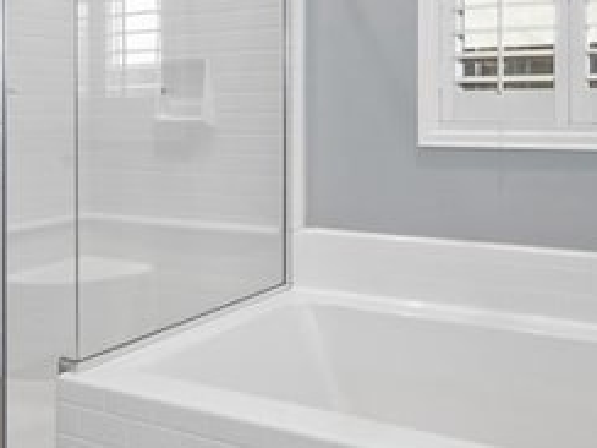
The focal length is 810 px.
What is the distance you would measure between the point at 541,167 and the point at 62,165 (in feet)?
4.54

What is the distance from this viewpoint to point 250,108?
2.61m

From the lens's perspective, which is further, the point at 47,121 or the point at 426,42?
the point at 426,42

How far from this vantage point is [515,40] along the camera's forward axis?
2.39m

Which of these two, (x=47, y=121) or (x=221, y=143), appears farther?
(x=221, y=143)

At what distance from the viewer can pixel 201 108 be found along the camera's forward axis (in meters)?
2.42

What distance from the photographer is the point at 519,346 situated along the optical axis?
94.0 inches

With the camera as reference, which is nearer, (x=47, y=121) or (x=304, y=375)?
(x=47, y=121)

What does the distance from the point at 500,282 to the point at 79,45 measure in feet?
4.66

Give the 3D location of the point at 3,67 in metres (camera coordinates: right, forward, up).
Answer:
(-0.78, 2.15, 0.42)

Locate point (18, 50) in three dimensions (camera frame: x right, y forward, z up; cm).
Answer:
(-74, 213, 46)

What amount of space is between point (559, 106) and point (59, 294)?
150 cm

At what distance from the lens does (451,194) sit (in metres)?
2.59

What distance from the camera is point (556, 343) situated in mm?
2339

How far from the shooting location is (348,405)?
2.56 metres

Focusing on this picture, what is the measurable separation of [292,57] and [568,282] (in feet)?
3.85

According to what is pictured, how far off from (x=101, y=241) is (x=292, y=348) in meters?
0.75

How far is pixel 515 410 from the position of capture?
2382mm

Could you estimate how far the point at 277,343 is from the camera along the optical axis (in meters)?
2.57

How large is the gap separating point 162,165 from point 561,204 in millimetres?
1187

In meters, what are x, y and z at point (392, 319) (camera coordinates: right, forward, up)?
(0.30, 2.59, -0.29)
